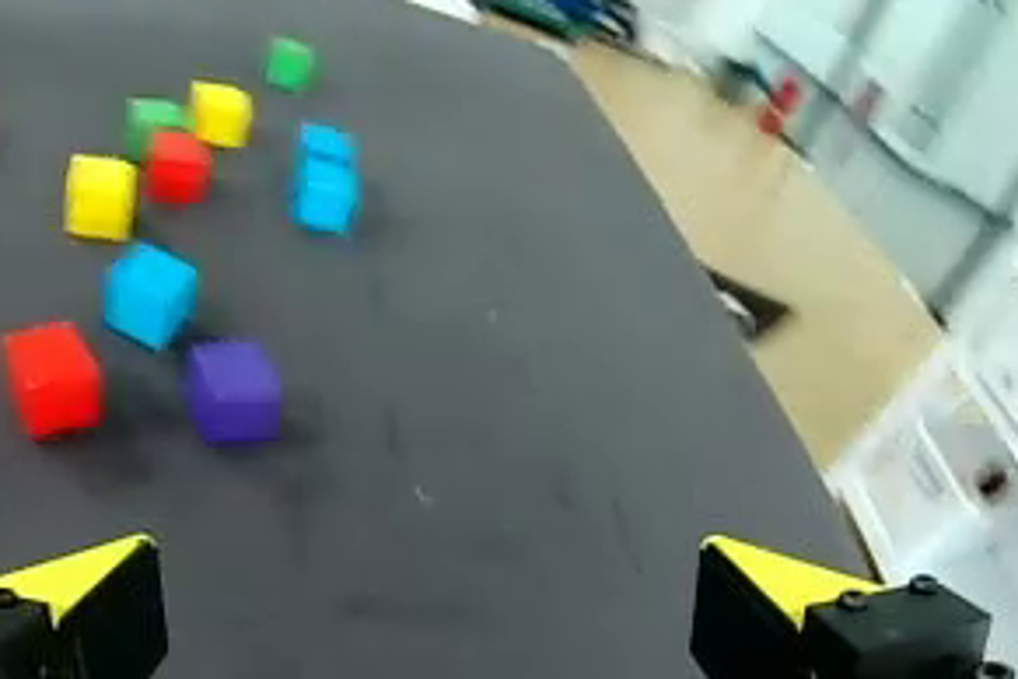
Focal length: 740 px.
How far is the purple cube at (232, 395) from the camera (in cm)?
31.0
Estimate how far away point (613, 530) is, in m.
0.34
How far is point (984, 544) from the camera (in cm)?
124.9
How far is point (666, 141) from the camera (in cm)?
330.7
